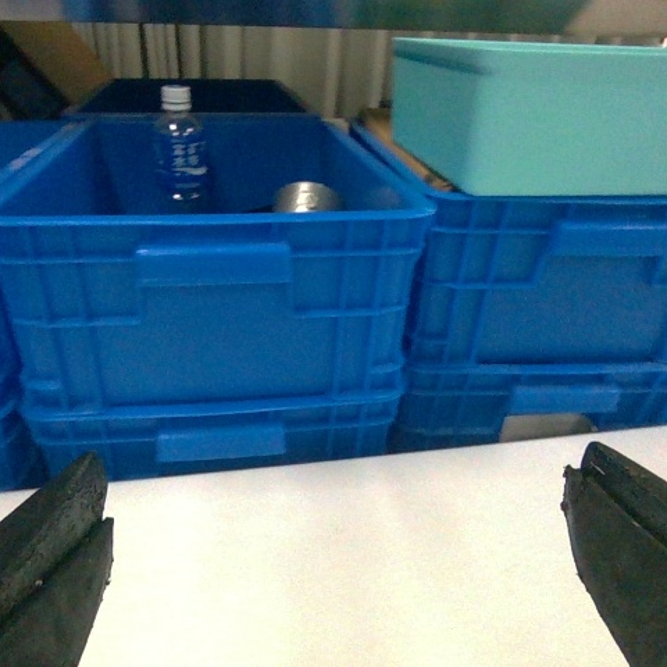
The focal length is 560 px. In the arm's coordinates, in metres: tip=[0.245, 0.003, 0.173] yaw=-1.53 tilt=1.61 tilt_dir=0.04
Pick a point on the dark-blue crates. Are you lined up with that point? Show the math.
Dark-blue crates: pixel (211, 306)
Going straight down, the gripper lands: below the image
Error right in the image ≈ -0.062 m
Error up in the image ≈ 0.293 m
Image right, in the arm's axes = (cos(yaw), sin(yaw)) = (cos(-1.53), sin(-1.53)) = (0.041, -0.999)
Image up, in the arm's axes = (-sin(yaw), cos(yaw)) = (0.999, 0.041)
Move = error right × image right + error up × image up = -0.062 × (0.041, -0.999) + 0.293 × (0.999, 0.041) = (0.290, 0.074) m
New position = tip + move = (0.245, 0.003) + (0.290, 0.074) = (0.535, 0.077) m
Length of the move = √(0.290² + 0.074²) = 0.299 m
Lined up (within 0.02 m)? 0.299 ≥ 0.02, so no
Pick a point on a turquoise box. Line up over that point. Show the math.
Turquoise box: pixel (559, 111)
Going straight down, the gripper lands: below the image
Error right in the image ≈ 0.184 m
Error up in the image ≈ 0.349 m
Image right, in the arm's axes = (cos(yaw), sin(yaw)) = (cos(-1.53), sin(-1.53)) = (0.041, -0.999)
Image up, in the arm's axes = (-sin(yaw), cos(yaw)) = (0.999, 0.041)
Move = error right × image right + error up × image up = 0.184 × (0.041, -0.999) + 0.349 × (0.999, 0.041) = (0.356, -0.170) m
New position = tip + move = (0.245, 0.003) + (0.356, -0.170) = (0.601, -0.167) m
Length of the move = √(0.356² + (-0.170)²) = 0.395 m
Lined up already (within 0.02 m)? 0.395 ≥ 0.02, so no
